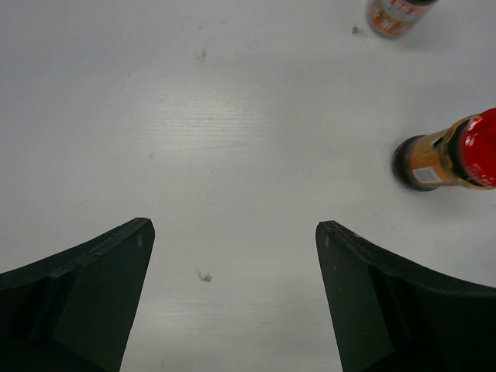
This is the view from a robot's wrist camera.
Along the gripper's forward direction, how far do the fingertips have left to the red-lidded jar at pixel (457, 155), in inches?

Roughly 3.9 in.

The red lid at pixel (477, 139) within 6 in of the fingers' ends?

no

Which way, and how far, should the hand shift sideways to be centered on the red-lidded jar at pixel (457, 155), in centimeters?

It comes to 18.0 cm right.

